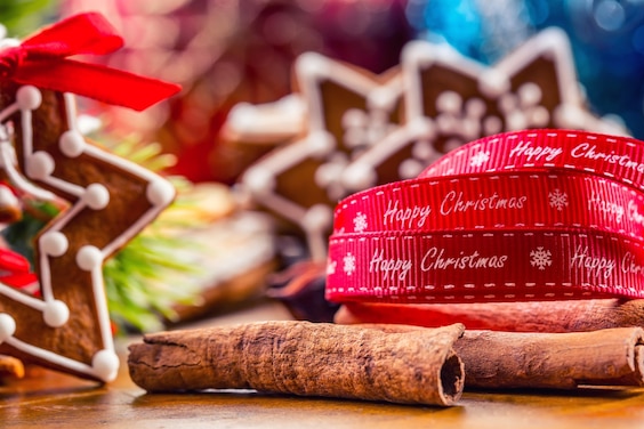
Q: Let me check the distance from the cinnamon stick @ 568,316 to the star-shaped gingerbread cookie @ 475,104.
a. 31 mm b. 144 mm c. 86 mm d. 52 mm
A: b.
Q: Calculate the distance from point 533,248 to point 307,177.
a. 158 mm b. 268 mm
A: a.
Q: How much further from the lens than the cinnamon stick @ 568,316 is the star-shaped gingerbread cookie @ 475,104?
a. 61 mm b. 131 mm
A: b.
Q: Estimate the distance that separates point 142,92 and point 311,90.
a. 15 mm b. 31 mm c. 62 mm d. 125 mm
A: d.
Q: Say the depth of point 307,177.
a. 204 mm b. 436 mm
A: b.
